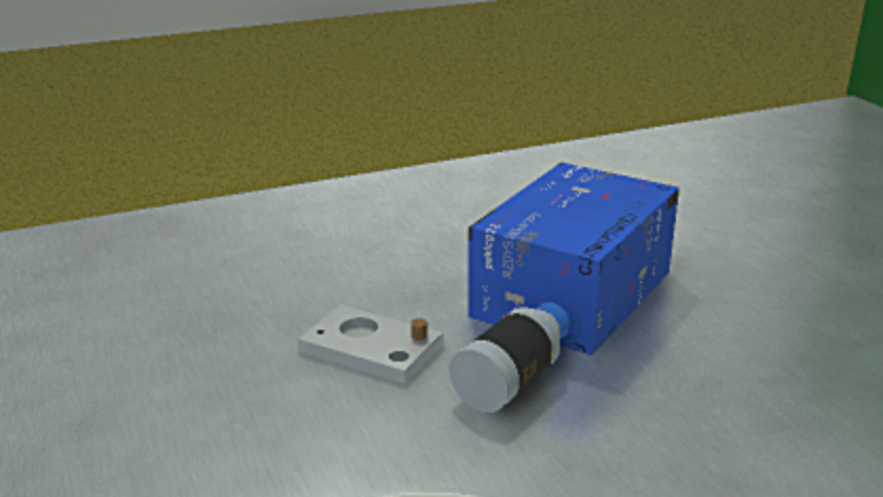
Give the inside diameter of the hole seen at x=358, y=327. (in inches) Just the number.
1.2
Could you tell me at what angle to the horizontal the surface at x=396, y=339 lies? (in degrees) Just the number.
0
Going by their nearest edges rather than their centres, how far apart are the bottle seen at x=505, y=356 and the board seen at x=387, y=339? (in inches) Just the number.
1.5
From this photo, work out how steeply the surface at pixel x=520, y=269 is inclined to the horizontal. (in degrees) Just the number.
90
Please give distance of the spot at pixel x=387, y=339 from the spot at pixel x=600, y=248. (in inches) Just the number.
7.0
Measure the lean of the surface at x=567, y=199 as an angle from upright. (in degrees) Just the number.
90
